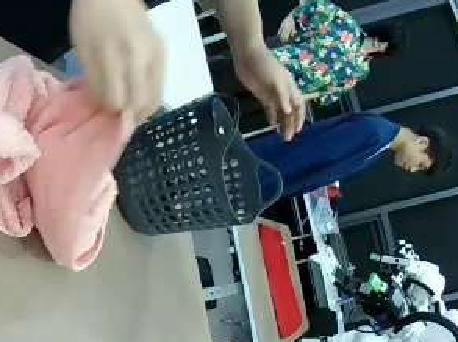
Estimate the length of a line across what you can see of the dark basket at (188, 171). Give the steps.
Actual size ≈ 25.0 cm
Opposite edges: (121, 210), (247, 147)
Apparent size = sqrt((247 - 121)^2 + (210 - 147)^2) = 141 px
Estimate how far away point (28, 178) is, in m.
0.68
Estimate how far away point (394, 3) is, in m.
3.79
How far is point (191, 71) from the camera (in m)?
1.62
